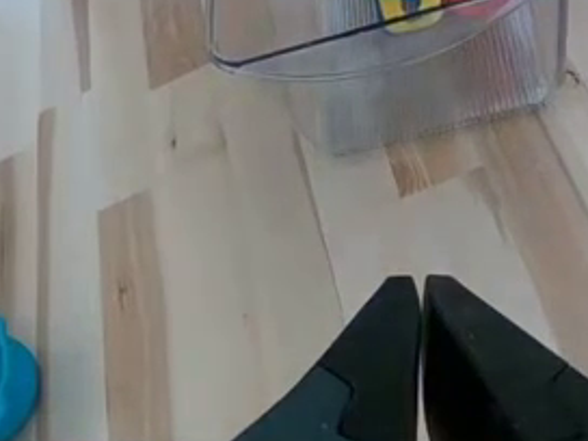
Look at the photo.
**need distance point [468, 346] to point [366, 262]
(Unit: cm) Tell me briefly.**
The straight-line distance between point [468, 346] and point [366, 262] is 26.6 cm.

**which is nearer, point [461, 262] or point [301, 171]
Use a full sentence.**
Of point [461, 262] and point [301, 171], the shallower in depth is point [461, 262].

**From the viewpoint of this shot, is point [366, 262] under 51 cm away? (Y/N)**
Y

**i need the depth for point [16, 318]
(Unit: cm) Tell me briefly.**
The camera is separated from point [16, 318] by 42.4 cm.

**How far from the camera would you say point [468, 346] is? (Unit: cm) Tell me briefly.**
The distance between the lens and point [468, 346] is 7.8 cm.

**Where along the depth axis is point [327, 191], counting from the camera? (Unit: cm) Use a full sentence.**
From the look of it, point [327, 191] is 37.0 cm from the camera.

